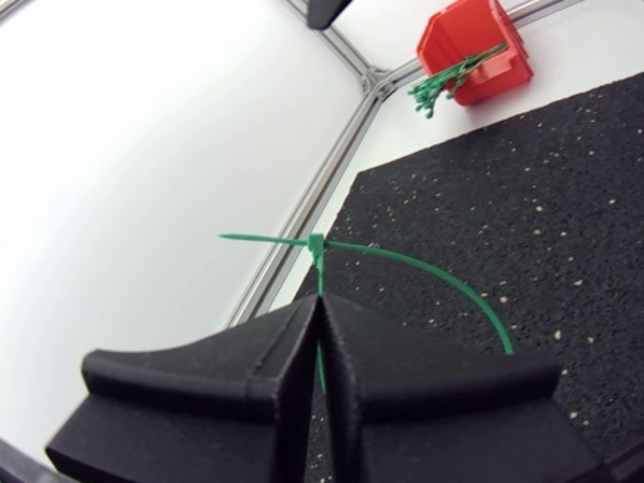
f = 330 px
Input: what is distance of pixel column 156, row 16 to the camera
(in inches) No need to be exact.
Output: 20in
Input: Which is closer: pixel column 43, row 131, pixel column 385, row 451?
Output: Pixel column 385, row 451
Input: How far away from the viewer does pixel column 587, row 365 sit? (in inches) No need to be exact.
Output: 6in
